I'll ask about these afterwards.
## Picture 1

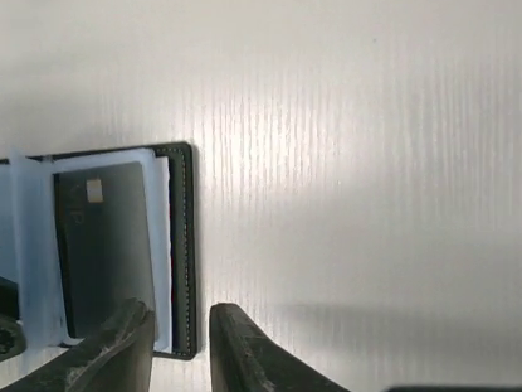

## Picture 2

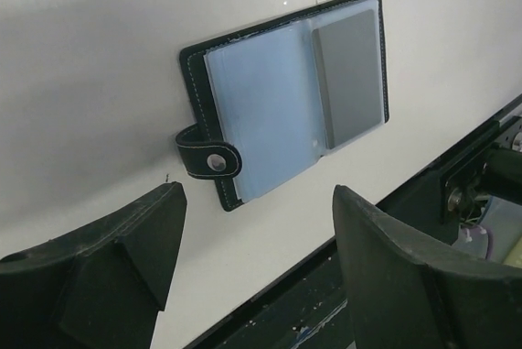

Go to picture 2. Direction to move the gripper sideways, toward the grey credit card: right.
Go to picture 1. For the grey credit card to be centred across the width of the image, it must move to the right.
